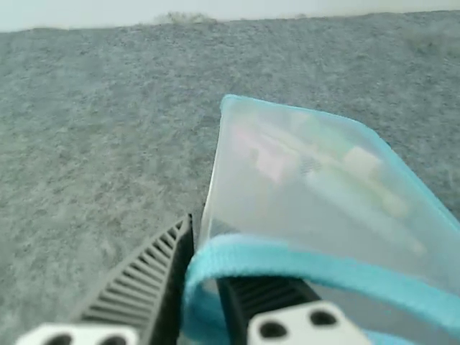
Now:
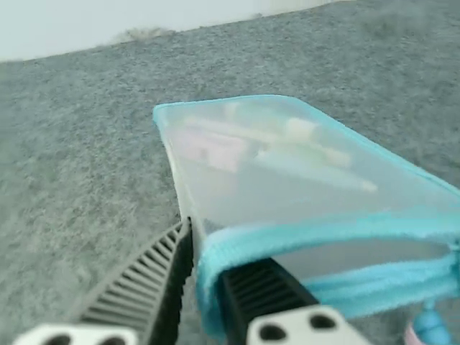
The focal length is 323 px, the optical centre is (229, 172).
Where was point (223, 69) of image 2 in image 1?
[261, 65]
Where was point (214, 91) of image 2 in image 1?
[249, 86]
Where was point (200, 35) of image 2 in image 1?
[241, 27]
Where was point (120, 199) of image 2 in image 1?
[148, 180]
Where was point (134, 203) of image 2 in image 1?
[162, 186]
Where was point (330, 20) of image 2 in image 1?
[372, 30]
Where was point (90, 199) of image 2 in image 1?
[119, 176]
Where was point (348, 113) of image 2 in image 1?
[381, 127]
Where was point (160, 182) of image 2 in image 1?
[189, 169]
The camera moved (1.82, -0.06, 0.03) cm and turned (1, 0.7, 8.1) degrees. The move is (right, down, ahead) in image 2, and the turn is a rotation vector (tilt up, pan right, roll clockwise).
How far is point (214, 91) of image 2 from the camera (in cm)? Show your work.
Same point in image 1: (249, 86)
Lens distortion: small
Corrected for the turn = (249, 86) rotated by (-1, -0.7, -8.1) degrees = (233, 90)
Parallax in x = 233 - 214 = 19 px
Pixels from centre = 233 - 229 = 4 px
Depth = (focal length * move right - pixels from centre * move ahead) / parallax = (323 * 1.82 - 4 * 0.03) / 19 = (587.86 - 0.12) / 19 = 587.74 / 19 = 30.9 cm
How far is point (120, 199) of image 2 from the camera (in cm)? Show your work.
Same point in image 1: (148, 180)
Lens distortion: small
Corrected for the turn = (148, 180) rotated by (-1, -0.7, -8.1) degrees = (146, 197)
Parallax in x = 146 - 120 = 26 px
Pixels from centre = 146 - 229 = -83 px
Depth = (focal length * move right - pixels from centre * move ahead) / parallax = (323 * 1.82 - (-83) * 0.03) / 26 = (587.86 - (-2.49)) / 26 = 590.35 / 26 = 22.7 cm
